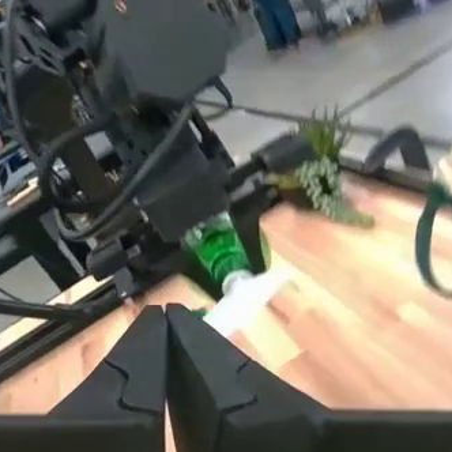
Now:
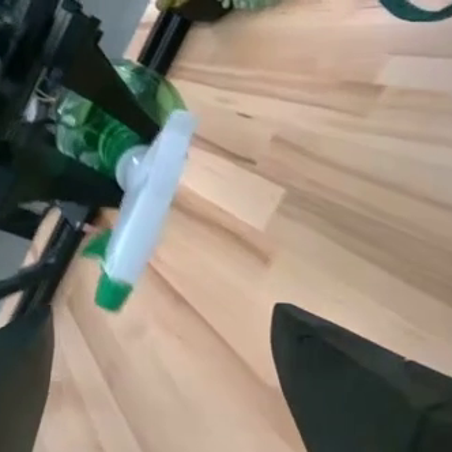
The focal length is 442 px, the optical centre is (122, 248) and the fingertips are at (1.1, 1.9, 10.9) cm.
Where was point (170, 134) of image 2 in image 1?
[268, 276]
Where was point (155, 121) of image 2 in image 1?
[265, 266]
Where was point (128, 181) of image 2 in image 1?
[230, 290]
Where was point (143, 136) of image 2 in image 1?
[253, 270]
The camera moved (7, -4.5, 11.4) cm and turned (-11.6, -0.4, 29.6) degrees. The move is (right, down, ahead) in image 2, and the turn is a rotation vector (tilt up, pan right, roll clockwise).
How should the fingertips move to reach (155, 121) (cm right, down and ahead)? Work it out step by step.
Same point in image 1: (265, 266)
Lens distortion: small
Corrected for the turn = (265, 266) rotated by (11.6, 0.4, -29.6) degrees = (239, 103)
Shift in x = 239 - 155 = 84 px
Pixels from centre = 239 - 122 = 117 px
Depth = (focal length · move right - pixels from centre · move ahead) / shift = (442 · 7 - 117 · 11.4) / 84 = (3094 - 1333.8) / 84 = 1760.2 / 84 = 21.0 cm
Right of the camera = (x - centre x) · depth / focal length = (155 - 122) · 21.0 / 442 = 1.6 cm
Down from the camera = (y - centre y) · depth / focal length = (121 - 248) · 21.0 / 442 = -6.0 cm
Offset = (right, down, depth) - fingertips = (1.6, -6.0, 21.0) - (1.1, 1.9, 10.9) = (0.5, -7.9, 10.1) cm
Would closing now pinch that exact spot? no
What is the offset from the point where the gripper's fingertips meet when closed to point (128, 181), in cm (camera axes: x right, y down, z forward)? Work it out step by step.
Same point in image 1: (230, 290)
Lens distortion: small
Corrected for the turn = (230, 290) rotated by (11.6, 0.4, -29.6) degrees = (219, 143)
Shift in x = 219 - 128 = 91 px
Pixels from centre = 219 - 122 = 97 px
Depth = (focal length · move right - pixels from centre · move ahead) / shift = (442 · 7 - 97 · 11.4) / 91 = (3094 - 1105.8) / 91 = 1988.2 / 91 = 21.8 cm
Right of the camera = (x - centre x) · depth / focal length = (128 - 122) · 21.8 / 442 = 0.3 cm
Down from the camera = (y - centre y) · depth / focal length = (181 - 248) · 21.8 / 442 = -3.3 cm
Offset = (right, down, depth) - fingertips = (0.3, -3.3, 21.8) - (1.1, 1.9, 10.9) = (-0.8, -5.2, 10.9) cm
Would closing now pinch that exact spot? no
